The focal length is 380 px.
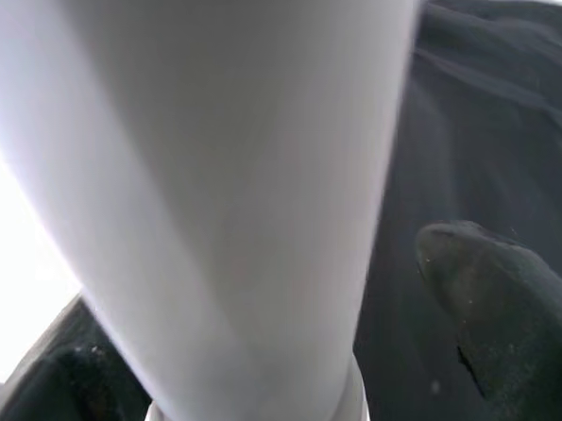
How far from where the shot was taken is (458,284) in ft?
0.258

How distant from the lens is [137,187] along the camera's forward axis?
79 mm

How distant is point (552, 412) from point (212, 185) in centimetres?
6.9

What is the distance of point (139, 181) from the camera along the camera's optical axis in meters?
0.079

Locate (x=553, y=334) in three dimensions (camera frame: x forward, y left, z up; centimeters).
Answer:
(6.3, -4.4, -2.0)

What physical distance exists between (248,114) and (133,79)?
24 mm

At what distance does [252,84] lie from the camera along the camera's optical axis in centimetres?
7.5

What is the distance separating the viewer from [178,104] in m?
0.073

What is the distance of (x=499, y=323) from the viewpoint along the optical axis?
0.072 meters

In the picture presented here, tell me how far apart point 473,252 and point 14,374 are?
8.6cm

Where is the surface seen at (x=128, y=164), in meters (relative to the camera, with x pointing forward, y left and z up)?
(0.079, 0.032, 0.010)

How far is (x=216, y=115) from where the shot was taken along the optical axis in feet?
0.242

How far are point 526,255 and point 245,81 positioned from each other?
66 millimetres

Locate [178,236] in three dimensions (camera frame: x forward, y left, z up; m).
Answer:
(0.077, 0.021, -0.005)

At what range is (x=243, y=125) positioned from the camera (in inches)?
2.98

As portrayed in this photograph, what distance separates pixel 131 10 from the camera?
0.078m

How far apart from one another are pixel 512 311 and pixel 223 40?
7.3cm
